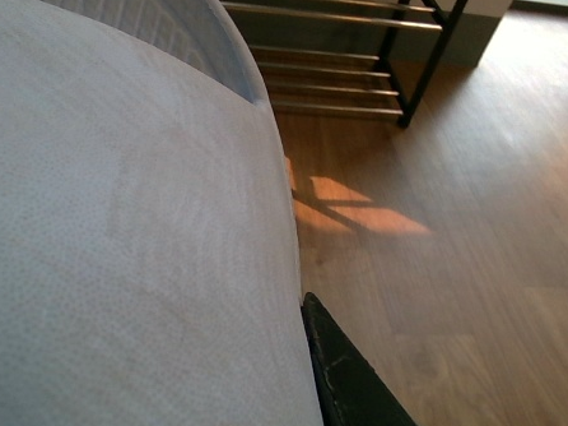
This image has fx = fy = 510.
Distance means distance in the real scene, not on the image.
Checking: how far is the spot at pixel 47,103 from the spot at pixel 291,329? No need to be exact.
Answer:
0.05 meters.
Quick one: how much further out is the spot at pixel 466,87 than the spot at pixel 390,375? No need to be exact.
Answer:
0.50 meters.
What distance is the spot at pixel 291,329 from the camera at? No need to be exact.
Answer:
0.08 meters.
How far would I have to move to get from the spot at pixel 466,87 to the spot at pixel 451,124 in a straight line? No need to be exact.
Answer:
0.17 meters.
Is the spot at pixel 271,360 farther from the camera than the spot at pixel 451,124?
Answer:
No.
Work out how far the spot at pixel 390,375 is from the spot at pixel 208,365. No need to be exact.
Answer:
0.55 meters.
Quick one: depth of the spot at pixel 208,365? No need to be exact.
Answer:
0.06 meters.
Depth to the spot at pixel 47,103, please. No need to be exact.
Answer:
0.06 meters.
